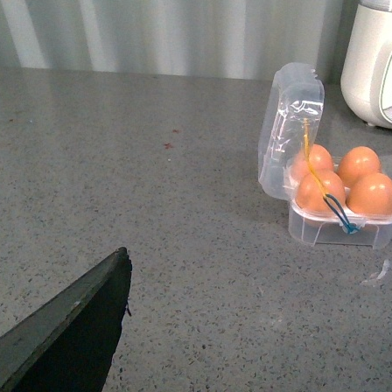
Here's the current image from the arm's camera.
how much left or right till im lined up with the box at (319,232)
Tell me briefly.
Maybe 0.058 metres to the right.

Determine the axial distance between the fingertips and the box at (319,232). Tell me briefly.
Estimated 0.163 metres.

